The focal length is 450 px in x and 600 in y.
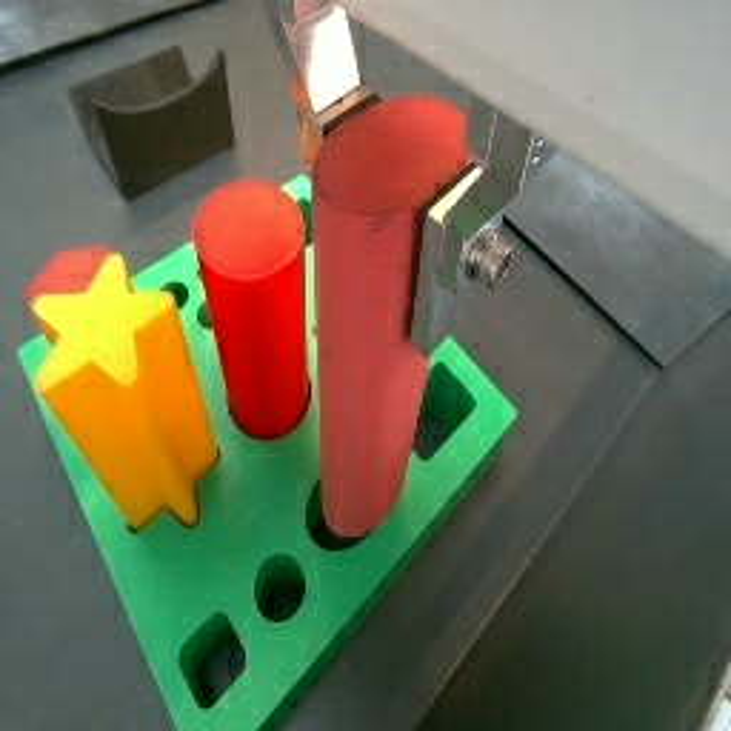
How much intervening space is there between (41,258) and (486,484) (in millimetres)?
395

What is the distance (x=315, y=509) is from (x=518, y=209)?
1.001 ft

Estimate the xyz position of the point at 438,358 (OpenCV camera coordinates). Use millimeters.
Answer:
(55, -5, 305)

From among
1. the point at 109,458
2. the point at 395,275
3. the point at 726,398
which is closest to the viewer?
the point at 395,275

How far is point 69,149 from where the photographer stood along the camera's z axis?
17.65 inches

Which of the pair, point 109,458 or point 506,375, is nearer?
point 109,458

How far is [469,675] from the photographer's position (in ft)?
0.82

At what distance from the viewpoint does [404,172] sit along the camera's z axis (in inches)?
5.08

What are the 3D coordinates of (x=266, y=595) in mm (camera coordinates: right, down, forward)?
(-52, 98, 257)

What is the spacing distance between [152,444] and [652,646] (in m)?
0.21

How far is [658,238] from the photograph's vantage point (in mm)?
381

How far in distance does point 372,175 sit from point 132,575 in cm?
19.8

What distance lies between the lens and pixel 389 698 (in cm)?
25.5

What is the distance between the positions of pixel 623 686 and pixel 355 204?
6.37 inches

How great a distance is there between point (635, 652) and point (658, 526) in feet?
0.22

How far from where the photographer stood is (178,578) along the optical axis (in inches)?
9.04

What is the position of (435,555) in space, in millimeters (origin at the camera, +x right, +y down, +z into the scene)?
(52, 92, 294)

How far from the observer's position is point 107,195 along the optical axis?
1.388 ft

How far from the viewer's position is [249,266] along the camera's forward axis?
7.53 inches

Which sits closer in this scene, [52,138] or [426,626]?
[426,626]

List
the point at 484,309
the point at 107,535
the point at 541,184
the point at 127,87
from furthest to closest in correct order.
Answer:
the point at 127,87 > the point at 541,184 > the point at 484,309 > the point at 107,535

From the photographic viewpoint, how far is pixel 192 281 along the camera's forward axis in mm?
318

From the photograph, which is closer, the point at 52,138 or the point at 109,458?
the point at 109,458
